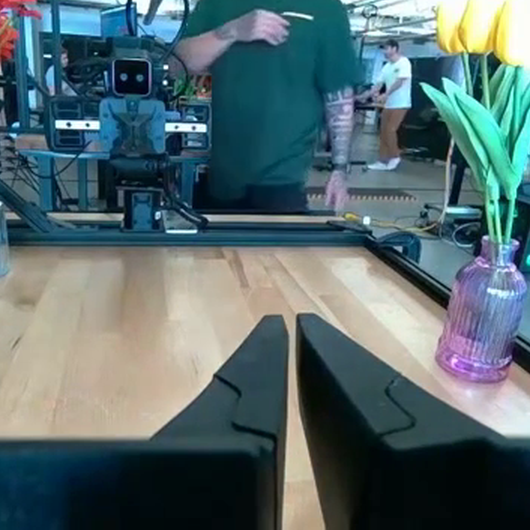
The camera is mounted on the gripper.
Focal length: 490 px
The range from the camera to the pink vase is 44.0cm.
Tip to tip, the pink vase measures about 12.8cm.
